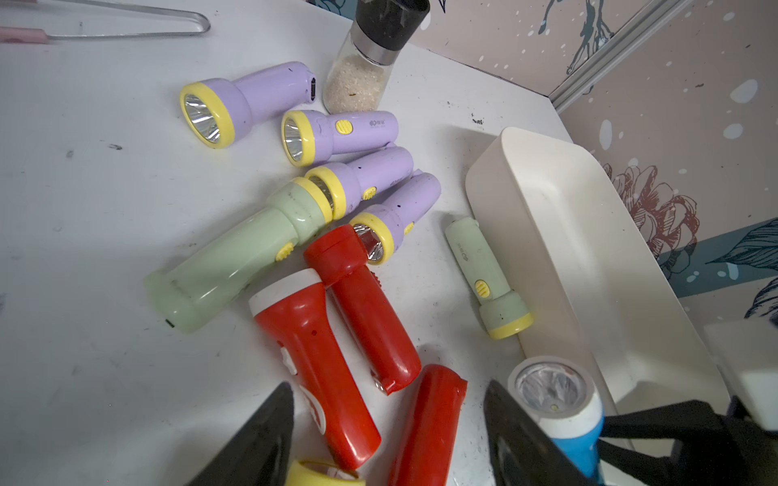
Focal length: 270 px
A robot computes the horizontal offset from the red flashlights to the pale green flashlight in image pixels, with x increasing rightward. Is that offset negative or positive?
positive
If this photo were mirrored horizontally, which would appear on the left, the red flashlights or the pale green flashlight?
the pale green flashlight
